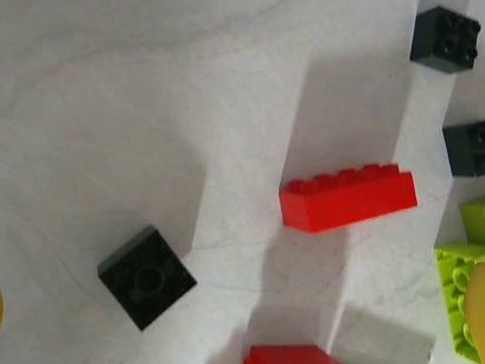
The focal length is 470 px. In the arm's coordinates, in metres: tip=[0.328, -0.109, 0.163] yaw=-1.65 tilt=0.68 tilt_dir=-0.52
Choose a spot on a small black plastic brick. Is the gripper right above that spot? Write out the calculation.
Small black plastic brick: pixel (146, 278)
Where the gripper would land: (140, 232)
Offset right in the picture ≈ 0.003 m
Offset up in the picture ≈ -0.020 m
Picture right, in the arm's axes = (cos(yaw), sin(yaw)) = (cos(-1.65), sin(-1.65)) = (-0.079, -0.997)
Picture up, in the arm's axes = (-sin(yaw), cos(yaw)) = (0.997, -0.079)
Move = offset right * picture right + offset up * picture up = 0.003 * (-0.079, -0.997) + (-0.020) * (0.997, -0.079) = (-0.020, -0.001) m
New position = tip + move = (0.328, -0.109) + (-0.020, -0.001) = (0.308, -0.110) m
Length of the move = sqrt((-0.020)^2 + (-0.001)^2) = 0.02002 m
Lined up (within 0.02 m)? 0.02002 >= 0.02, so no
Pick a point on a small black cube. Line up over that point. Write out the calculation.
Small black cube: pixel (444, 42)
Where the gripper would land: (140, 232)
Offset right in the picture ≈ 0.170 m
Offset up in the picture ≈ 0.101 m
Picture right, in the arm's axes = (cos(yaw), sin(yaw)) = (cos(-1.65), sin(-1.65)) = (-0.079, -0.997)
Picture up, in the arm's axes = (-sin(yaw), cos(yaw)) = (0.997, -0.079)
Move = offset right * picture right + offset up * picture up = 0.170 * (-0.079, -0.997) + 0.101 * (0.997, -0.079) = (0.087, -0.177) m
New position = tip + move = (0.328, -0.109) + (0.087, -0.177) = (0.415, -0.286) m
Length of the move = sqrt(0.087^2 + (-0.177)^2) = 0.197 m
Lined up before the move (within 0.02 m)? 0.197 >= 0.02, so no
